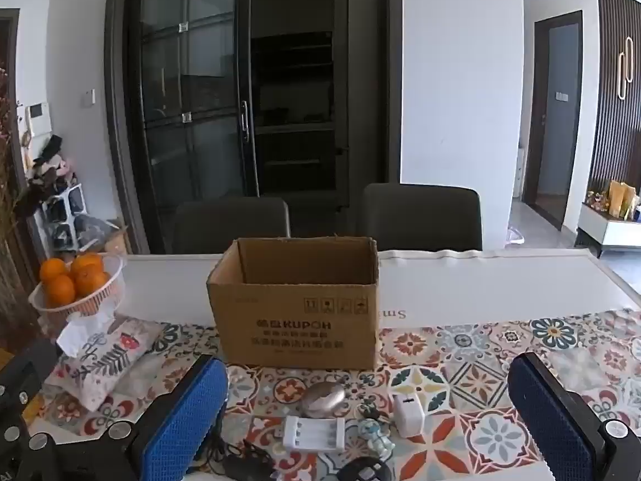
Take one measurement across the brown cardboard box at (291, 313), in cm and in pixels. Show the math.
Real size ≈ 20.5 cm
Edge pixels: (291, 367), (293, 238)
Apparent size = sqrt((293 - 291)^2 + (367 - 238)^2) = 129 px
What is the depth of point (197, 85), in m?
1.444
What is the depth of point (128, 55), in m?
1.285
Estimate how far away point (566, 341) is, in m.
0.527
